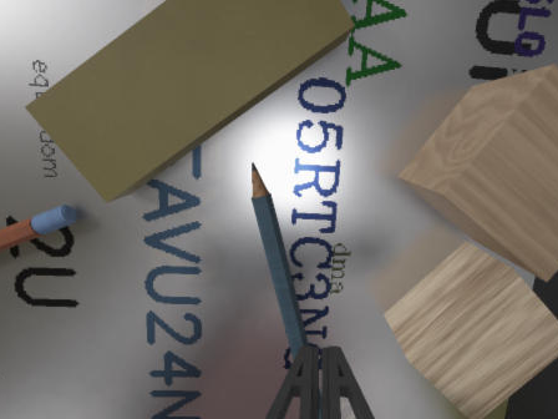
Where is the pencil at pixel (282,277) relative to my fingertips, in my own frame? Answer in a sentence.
Move 17 mm left, 7 mm up and 35 mm forward.

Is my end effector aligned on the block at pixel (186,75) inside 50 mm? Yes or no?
no

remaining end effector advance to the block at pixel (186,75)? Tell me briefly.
Around 37 mm forward.

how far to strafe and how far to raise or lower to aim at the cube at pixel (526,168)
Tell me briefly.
63 mm right and 63 mm up.

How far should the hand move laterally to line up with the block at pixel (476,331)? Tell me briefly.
From here, 59 mm right.

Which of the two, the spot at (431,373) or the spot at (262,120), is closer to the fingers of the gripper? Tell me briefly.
Should be the spot at (431,373).

